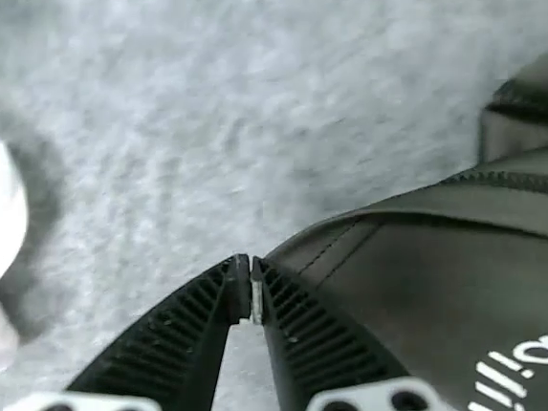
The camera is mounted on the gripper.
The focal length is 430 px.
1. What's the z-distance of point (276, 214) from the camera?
152mm
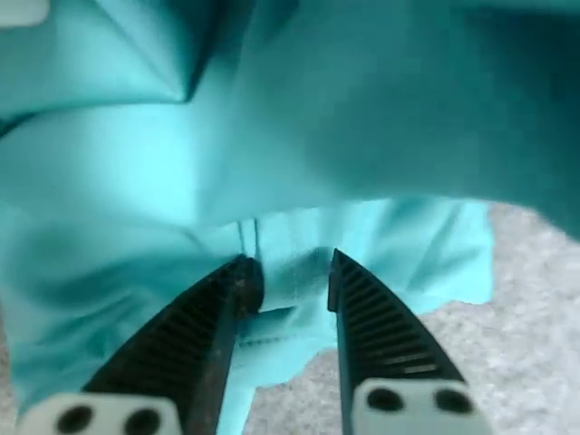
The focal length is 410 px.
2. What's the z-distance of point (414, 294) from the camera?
137mm
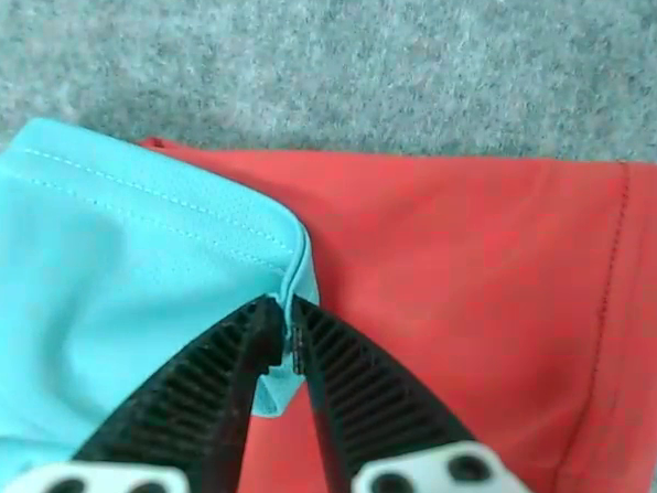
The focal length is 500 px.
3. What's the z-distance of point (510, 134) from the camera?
157mm
